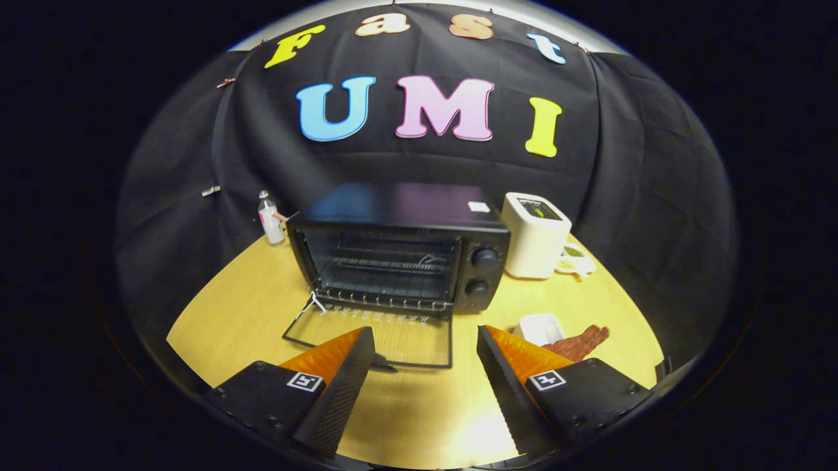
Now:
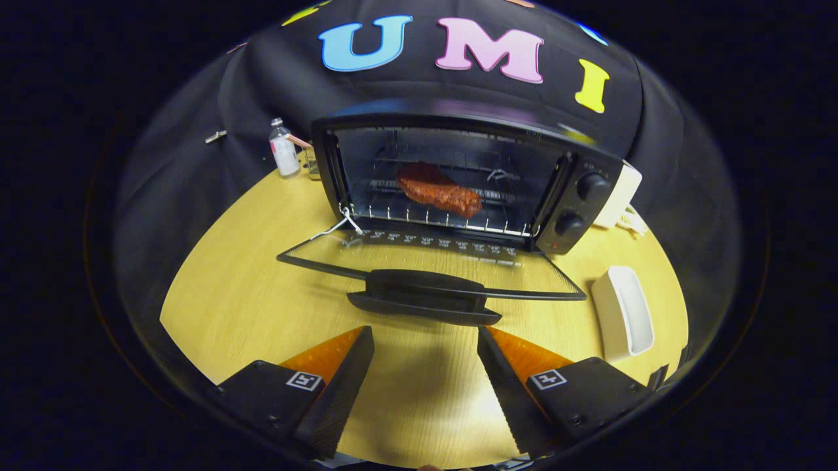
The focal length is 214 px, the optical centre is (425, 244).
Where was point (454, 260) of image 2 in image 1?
[391, 325]
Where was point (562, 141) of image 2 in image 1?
[452, 230]
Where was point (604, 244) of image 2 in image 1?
[538, 293]
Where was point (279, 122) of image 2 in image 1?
[265, 194]
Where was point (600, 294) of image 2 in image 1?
hidden
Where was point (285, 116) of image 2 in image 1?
[271, 183]
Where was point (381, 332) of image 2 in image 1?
hidden
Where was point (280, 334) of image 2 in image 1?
hidden
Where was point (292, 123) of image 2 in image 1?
[278, 191]
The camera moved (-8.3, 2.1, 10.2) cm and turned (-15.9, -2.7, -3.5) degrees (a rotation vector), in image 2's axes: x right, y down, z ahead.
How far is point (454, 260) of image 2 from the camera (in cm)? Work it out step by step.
Same point in image 1: (391, 325)
Lens distortion: too large to triangulate
Depth ≈ 27.4 cm
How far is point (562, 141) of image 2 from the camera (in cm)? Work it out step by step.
Same point in image 1: (452, 230)
Lens distortion: too large to triangulate
Depth ≈ 14.8 cm
